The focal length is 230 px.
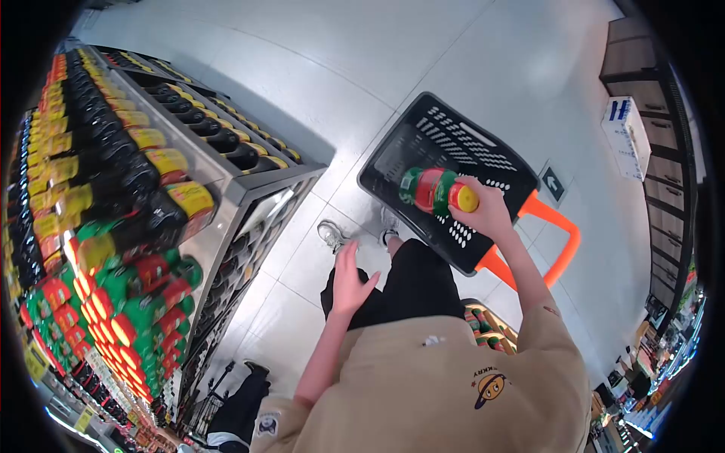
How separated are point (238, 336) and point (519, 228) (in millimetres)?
2371

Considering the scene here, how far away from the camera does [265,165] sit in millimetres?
576

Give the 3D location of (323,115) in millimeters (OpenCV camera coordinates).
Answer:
(-189, -633, 1102)

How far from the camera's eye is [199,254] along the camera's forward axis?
1.306 ft

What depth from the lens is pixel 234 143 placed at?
1.790 ft

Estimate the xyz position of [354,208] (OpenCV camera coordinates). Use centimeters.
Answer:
(-2.5, -14.7, 126.8)

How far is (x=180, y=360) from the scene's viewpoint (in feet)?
1.692

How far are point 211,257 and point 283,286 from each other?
1.124 meters

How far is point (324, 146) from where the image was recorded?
3.764 feet

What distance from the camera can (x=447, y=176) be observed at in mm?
398

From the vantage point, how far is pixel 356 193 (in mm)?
1247

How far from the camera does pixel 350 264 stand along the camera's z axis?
446mm

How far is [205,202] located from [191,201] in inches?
1.20

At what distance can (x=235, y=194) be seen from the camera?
1.160ft

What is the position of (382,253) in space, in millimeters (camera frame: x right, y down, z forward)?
(127, 94, 1244)
